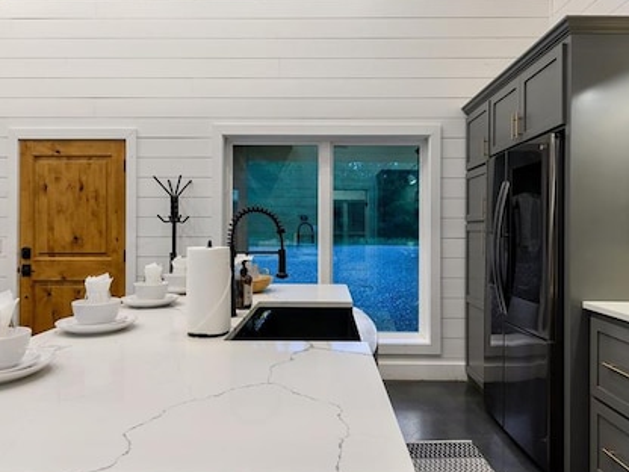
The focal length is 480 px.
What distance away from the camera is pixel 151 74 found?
421cm

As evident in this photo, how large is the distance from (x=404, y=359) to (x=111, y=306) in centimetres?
299

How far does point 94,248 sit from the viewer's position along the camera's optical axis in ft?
13.8

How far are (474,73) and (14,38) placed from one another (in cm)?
397

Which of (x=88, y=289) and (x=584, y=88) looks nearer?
(x=88, y=289)

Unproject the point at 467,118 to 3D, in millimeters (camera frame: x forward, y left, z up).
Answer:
(4030, -1293, 986)

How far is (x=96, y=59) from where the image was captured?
4218 millimetres

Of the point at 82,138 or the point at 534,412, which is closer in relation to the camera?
the point at 534,412

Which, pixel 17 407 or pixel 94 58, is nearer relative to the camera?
pixel 17 407

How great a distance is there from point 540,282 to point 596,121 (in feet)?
2.81

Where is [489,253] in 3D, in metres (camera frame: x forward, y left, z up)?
(3.40, -1.24, -0.12)

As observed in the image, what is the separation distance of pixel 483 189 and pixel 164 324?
2.68 metres

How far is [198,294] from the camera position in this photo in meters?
1.60

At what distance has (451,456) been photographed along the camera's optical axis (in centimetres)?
277

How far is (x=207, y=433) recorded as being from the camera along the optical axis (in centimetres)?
85

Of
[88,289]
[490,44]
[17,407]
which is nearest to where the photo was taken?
[17,407]

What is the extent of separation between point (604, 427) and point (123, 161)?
12.8 feet

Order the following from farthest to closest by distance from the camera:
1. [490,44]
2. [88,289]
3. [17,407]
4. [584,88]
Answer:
[490,44]
[584,88]
[88,289]
[17,407]

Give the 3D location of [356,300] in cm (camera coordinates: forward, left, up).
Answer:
(438, -38, -58)

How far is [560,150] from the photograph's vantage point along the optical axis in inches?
95.7

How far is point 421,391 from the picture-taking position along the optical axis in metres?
3.88

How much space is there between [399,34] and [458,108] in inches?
32.1

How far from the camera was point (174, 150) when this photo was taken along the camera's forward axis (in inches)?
166
